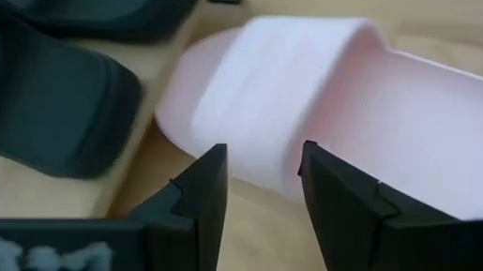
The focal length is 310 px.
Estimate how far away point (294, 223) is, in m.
0.172
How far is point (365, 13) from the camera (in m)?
0.199
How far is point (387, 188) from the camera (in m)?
0.070
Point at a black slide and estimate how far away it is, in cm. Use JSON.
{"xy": [37, 97], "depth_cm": 20.9}
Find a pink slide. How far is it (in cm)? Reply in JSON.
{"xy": [290, 80], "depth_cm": 14.0}
